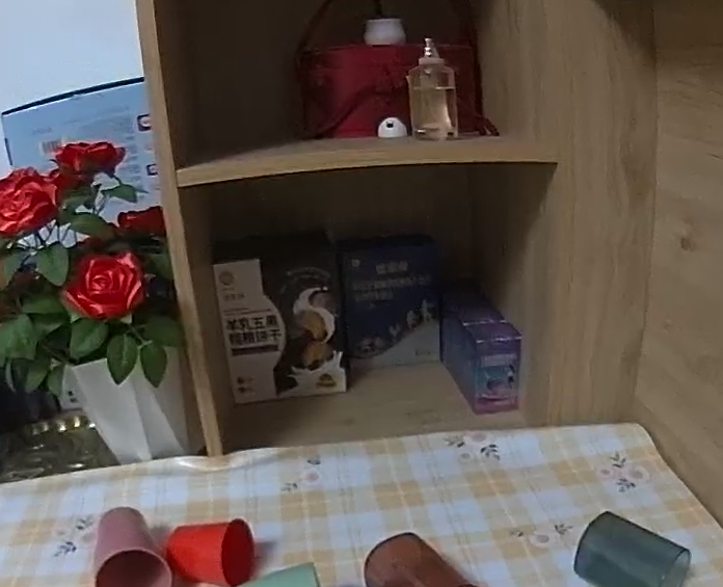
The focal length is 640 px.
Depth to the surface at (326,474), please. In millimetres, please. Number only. 711
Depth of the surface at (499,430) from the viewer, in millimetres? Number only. 777
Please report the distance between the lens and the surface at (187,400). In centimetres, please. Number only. 75.8
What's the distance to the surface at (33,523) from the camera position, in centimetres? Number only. 63.8
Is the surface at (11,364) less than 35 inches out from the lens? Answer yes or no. yes
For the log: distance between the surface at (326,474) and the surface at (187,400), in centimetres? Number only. 19.6
